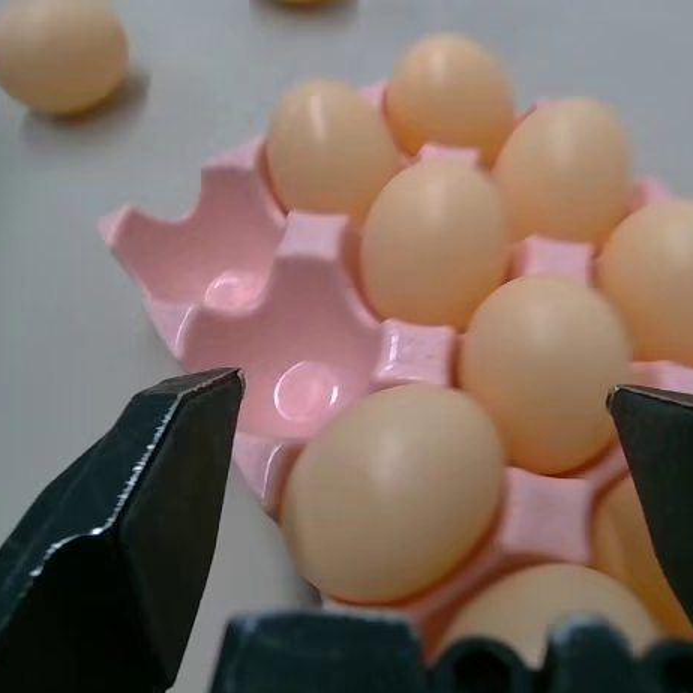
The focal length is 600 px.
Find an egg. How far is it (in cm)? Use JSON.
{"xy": [390, 495], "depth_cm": 10.6}
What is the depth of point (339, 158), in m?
0.163
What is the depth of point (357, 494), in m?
0.107
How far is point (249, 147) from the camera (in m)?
0.172
